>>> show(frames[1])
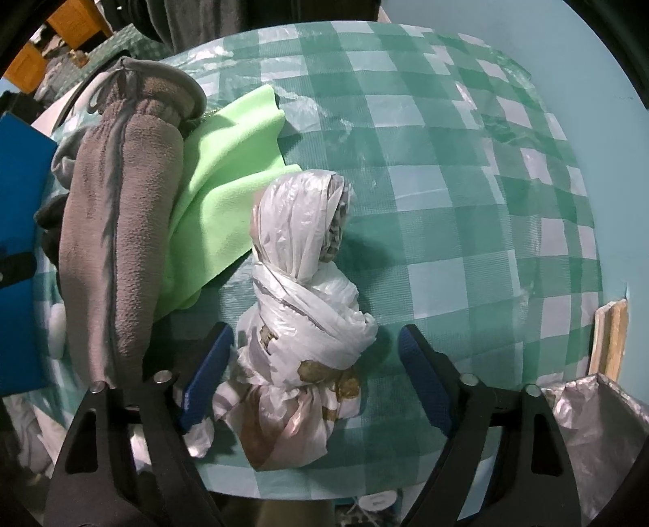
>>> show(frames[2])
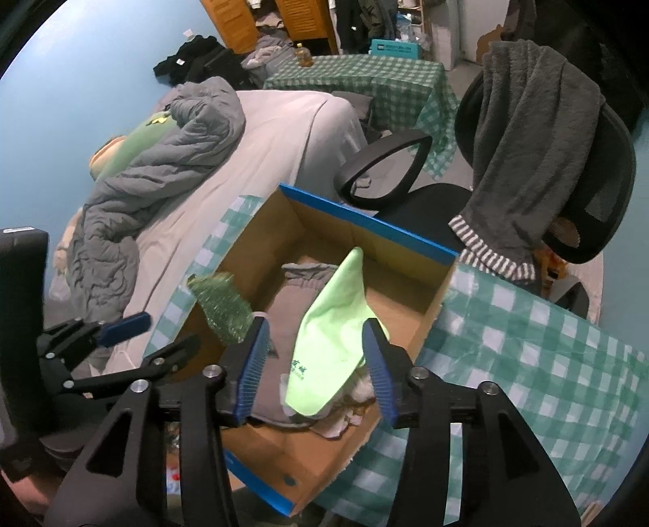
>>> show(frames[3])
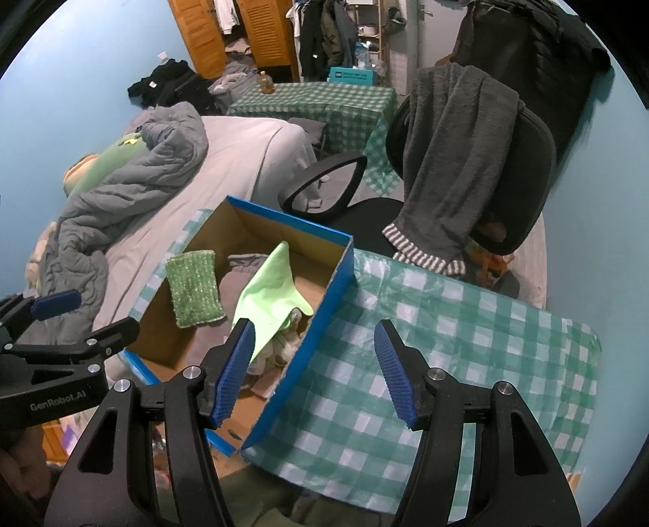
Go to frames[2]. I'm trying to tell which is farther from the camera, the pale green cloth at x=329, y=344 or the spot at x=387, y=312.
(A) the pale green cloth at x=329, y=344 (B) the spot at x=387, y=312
(B) the spot at x=387, y=312
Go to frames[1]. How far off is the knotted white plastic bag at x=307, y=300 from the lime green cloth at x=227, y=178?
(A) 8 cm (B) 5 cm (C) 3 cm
(A) 8 cm
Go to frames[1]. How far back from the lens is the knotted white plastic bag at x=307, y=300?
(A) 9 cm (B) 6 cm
(A) 9 cm
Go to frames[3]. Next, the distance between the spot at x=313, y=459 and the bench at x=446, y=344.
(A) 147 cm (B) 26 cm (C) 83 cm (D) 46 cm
(B) 26 cm
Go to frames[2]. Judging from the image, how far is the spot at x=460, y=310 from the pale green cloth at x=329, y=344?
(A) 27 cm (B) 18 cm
(B) 18 cm
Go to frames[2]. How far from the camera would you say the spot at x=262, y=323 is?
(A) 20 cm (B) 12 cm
(B) 12 cm
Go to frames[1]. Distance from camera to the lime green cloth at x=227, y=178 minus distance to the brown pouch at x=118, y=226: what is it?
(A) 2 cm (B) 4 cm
(B) 4 cm
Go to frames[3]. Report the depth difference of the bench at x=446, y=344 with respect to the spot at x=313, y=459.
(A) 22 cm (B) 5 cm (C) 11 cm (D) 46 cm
(B) 5 cm
